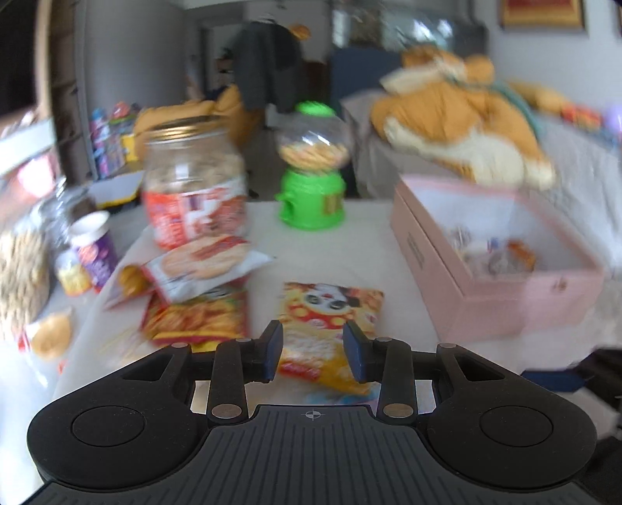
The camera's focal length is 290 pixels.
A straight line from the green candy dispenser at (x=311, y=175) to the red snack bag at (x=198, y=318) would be 20.5 centimeters long.
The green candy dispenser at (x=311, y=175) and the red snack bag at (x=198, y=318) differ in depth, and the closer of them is the red snack bag.
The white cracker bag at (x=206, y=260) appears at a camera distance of 23.3 centimeters.
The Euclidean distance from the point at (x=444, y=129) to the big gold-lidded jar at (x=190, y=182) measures 89.8 centimeters.
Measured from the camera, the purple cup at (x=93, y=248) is 35.9 centimeters away.
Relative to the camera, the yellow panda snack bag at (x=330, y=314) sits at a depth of 20.3 centimeters.
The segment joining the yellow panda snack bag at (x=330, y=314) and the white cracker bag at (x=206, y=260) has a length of 11.3 centimeters.
